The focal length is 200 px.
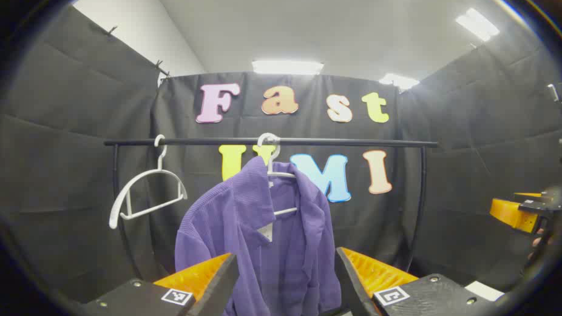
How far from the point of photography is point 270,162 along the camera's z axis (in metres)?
0.438

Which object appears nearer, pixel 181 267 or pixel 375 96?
pixel 181 267

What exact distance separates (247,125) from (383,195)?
3.217 ft

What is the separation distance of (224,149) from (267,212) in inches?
31.52

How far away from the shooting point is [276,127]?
3.890 feet

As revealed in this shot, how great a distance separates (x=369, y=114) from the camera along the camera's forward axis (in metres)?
1.226

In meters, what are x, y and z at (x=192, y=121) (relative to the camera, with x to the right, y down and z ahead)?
(-0.577, -0.269, 1.154)

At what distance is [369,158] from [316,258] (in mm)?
866

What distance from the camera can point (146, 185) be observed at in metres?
0.982

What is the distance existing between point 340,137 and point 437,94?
80.3cm

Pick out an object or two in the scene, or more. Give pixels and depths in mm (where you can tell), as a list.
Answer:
- black rail (270, 142): 431 mm
- empty white hanger (145, 190)
- purple shirt (264, 244): 414 mm

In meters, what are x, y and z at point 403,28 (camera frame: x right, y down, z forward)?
(1.608, -1.923, 1.586)

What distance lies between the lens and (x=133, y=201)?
2.800ft

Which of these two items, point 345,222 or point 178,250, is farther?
point 345,222

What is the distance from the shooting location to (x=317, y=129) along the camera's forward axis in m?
1.197

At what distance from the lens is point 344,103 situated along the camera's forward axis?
4.155 ft

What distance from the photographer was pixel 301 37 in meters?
2.219

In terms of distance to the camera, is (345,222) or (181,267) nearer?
(181,267)
